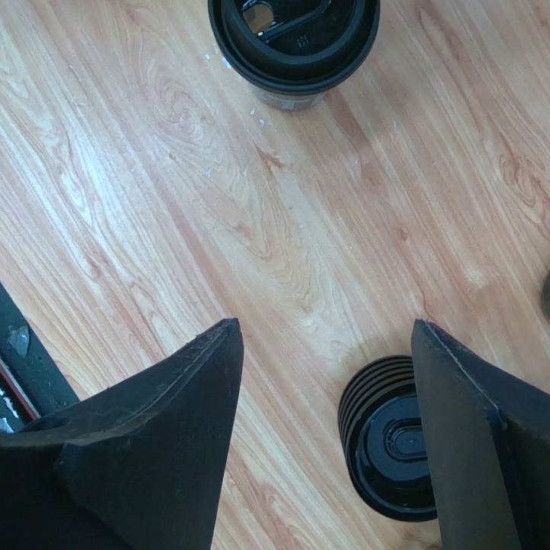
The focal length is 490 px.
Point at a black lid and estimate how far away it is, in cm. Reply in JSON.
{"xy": [381, 430], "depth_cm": 30.7}
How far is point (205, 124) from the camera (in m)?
0.348
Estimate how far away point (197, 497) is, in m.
0.100
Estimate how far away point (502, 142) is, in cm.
37.6
